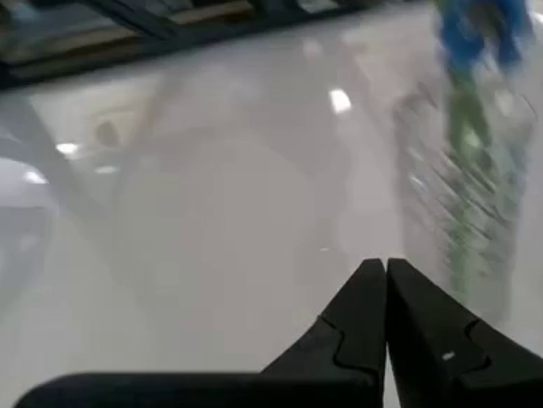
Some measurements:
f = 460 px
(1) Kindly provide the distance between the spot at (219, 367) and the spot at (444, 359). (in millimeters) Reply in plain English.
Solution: In the real scene, the spot at (219, 367) and the spot at (444, 359) are separated by 209mm, point to point.
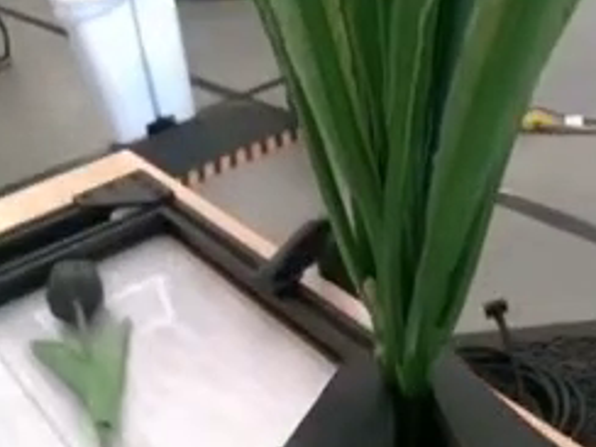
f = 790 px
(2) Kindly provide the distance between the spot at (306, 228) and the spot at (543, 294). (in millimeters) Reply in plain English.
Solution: In the real scene, the spot at (306, 228) and the spot at (543, 294) are separated by 1490mm, point to point.
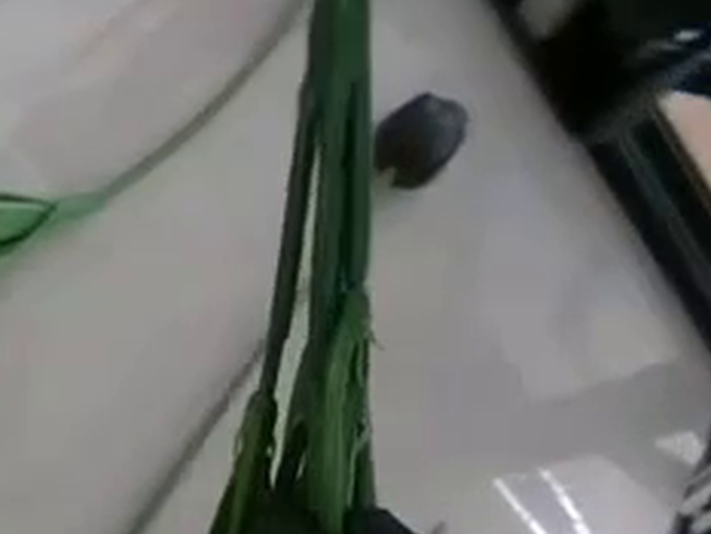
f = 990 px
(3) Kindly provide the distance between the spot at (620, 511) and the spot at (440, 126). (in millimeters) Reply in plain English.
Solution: In the real scene, the spot at (620, 511) and the spot at (440, 126) are separated by 203mm, point to point.
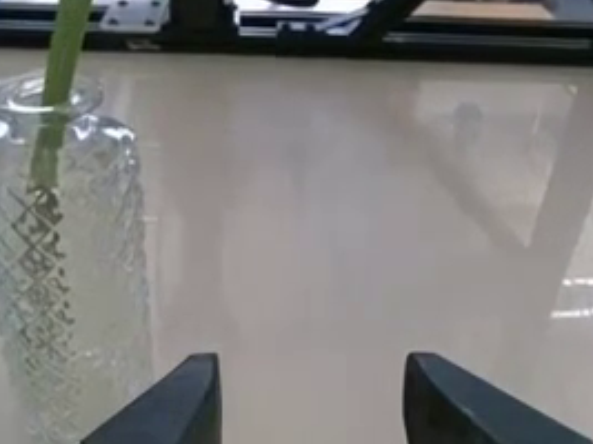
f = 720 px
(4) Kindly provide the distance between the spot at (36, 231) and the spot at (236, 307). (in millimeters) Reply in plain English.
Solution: In the real scene, the spot at (36, 231) and the spot at (236, 307) are separated by 149mm, point to point.
